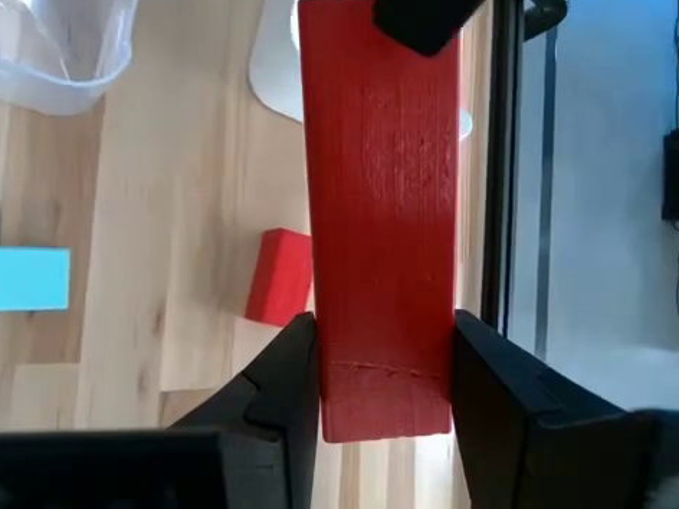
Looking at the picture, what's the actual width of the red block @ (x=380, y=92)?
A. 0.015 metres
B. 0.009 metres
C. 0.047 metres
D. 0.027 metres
D.
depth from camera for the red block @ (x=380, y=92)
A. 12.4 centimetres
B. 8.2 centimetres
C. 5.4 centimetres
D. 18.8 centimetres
B.
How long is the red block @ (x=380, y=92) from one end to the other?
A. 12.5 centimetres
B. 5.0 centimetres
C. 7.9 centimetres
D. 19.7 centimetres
C.
